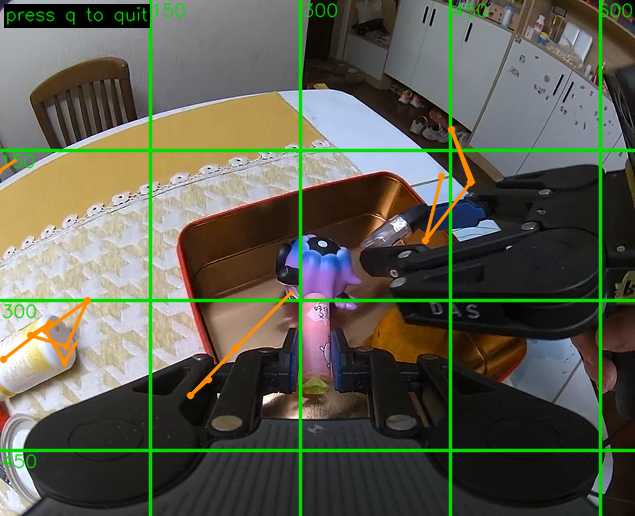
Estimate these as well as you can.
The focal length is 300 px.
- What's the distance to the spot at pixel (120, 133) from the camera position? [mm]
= 338
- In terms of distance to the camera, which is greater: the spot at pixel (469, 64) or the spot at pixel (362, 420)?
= spot at pixel (469, 64)
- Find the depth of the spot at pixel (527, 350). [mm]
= 226
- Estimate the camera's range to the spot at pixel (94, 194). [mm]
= 270
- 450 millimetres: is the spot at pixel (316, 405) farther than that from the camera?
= no
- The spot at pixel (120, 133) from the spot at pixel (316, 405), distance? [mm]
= 434
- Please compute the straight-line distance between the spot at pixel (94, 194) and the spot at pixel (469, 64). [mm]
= 2075
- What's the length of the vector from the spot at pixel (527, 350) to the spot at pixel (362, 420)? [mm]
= 260
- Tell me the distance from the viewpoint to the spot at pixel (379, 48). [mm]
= 1998
